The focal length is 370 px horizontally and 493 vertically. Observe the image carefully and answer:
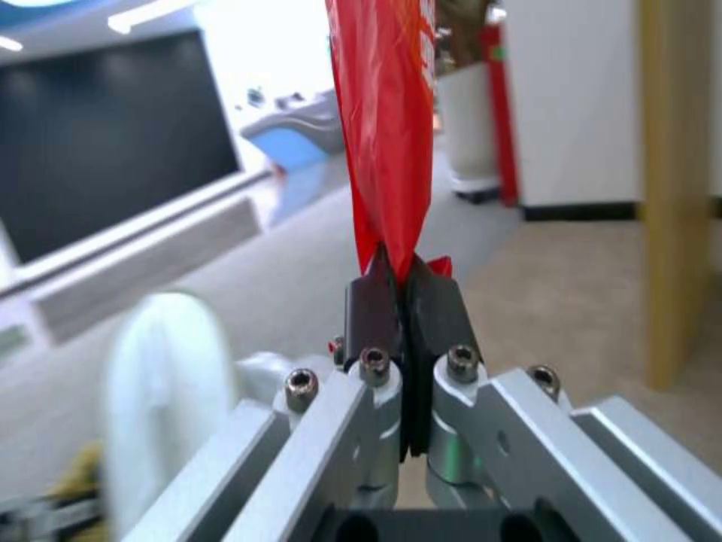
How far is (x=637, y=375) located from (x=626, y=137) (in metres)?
0.69

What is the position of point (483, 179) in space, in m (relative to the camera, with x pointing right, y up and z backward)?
(0.586, 0.326, -1.770)

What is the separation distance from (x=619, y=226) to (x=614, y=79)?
0.34m

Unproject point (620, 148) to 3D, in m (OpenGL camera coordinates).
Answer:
(0.799, 0.280, -1.127)

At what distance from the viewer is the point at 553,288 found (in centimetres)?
100.5

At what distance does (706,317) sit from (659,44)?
1.579 feet

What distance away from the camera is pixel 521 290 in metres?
1.05

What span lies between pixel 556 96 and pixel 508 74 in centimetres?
18.2

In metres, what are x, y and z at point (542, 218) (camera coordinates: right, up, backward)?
(0.683, 0.144, -1.383)

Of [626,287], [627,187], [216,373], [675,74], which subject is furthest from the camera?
[627,187]

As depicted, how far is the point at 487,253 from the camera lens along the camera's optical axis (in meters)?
1.34

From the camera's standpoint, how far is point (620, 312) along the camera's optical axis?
832mm

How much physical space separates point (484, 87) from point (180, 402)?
5.558 ft

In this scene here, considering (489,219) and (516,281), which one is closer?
(516,281)

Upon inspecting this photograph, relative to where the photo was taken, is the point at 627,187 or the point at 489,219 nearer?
the point at 627,187

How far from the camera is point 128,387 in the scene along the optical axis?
272mm

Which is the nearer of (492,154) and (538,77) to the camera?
(538,77)

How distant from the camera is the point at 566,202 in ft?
4.26

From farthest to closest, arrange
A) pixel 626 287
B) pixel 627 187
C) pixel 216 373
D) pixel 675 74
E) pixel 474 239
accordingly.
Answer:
pixel 474 239 > pixel 627 187 > pixel 626 287 > pixel 675 74 > pixel 216 373

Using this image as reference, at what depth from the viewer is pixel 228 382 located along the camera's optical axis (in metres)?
0.27

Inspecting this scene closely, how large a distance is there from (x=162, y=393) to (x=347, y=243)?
1.77m

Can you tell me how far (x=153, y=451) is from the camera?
24.7 centimetres

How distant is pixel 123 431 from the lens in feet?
0.84
